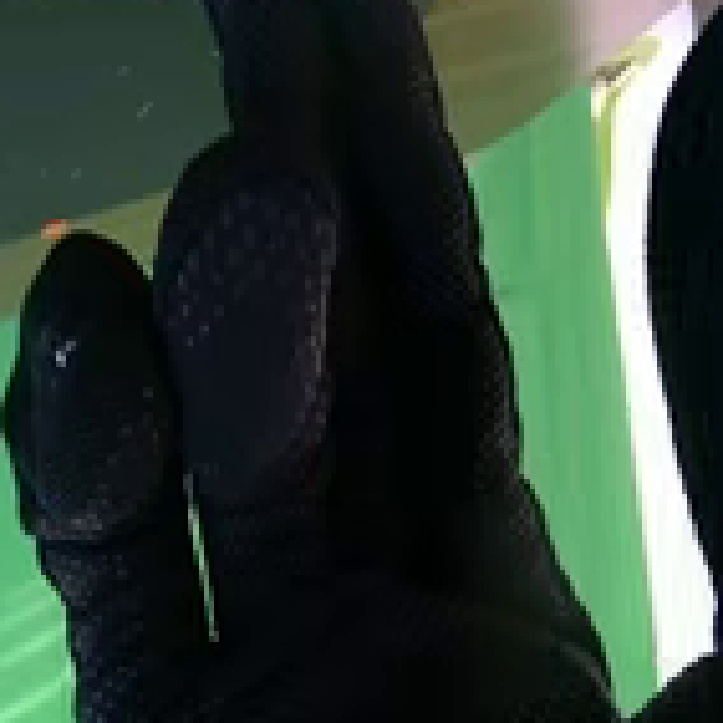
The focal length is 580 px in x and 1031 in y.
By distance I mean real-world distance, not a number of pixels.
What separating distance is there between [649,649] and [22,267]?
1.127m

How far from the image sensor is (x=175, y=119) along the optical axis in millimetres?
231

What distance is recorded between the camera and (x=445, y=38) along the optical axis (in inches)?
10.59

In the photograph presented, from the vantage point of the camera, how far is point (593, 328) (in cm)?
110.8

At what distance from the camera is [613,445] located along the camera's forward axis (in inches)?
43.36

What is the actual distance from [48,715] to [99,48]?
714 millimetres

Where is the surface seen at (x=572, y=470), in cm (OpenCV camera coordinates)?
(36.5, 10.9, 103.5)

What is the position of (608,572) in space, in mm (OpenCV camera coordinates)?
(438, 214, 1059)

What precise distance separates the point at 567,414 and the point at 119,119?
948 mm

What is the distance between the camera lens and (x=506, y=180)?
1008mm

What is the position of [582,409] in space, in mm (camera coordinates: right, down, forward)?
(393, 50, 1066)

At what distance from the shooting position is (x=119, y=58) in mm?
181

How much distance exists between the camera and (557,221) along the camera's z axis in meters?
1.082

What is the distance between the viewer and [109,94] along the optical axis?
195 mm

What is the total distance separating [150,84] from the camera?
201 millimetres

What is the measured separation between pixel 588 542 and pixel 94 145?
98.6 cm
